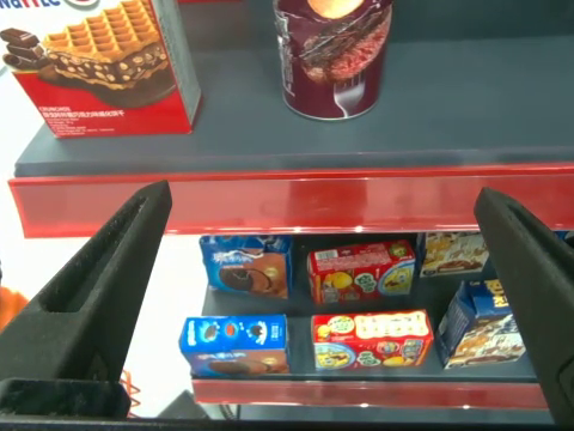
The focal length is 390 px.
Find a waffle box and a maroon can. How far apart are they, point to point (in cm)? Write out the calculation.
Waffle box: pixel (96, 55), depth ≈ 21.6 cm
Maroon can: pixel (333, 30), depth ≈ 21.0 cm
Gap across the image ≈ 13.2 cm
Depth gap = 21.6 - 21.0 = 0.6 cm
Straight-line distance = √(gap across the image² + depth gap²) = √(13.2² + 0.6²) = 13.2 cm
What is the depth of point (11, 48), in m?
0.215
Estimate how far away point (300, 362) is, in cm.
54.2
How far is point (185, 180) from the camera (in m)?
0.235
